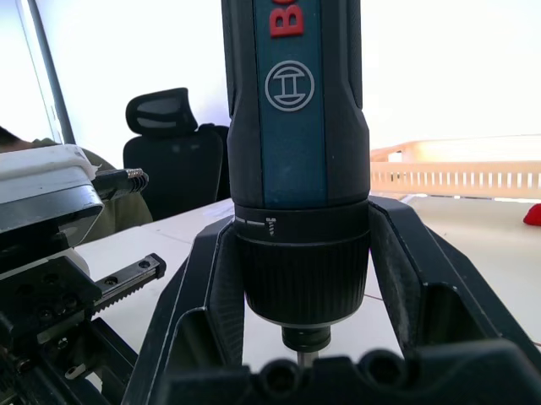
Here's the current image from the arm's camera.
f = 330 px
Please tell me the depth of point (347, 133) as seen from the camera.
A) 0.034m
B) 0.022m
C) 0.051m
D) 0.077m
=> D
How far does the camera sit from point (411, 194)?
A) 0.270m
B) 0.067m
C) 0.545m
D) 0.134m
=> C
Of the two, point (84, 177) and point (476, 291), which is closest to the camera?
A) point (84, 177)
B) point (476, 291)
=> B
What is the distance between the camera and point (183, 298)?
A) 0.120m
B) 0.064m
C) 0.018m
D) 0.034m
=> B
Would point (329, 105) be more than 0.04m from the camera in this shot?
A) No
B) Yes
=> B
Along the viewing direction, how far away is point (259, 183)?
A) 0.123m
B) 0.190m
C) 0.079m
=> C
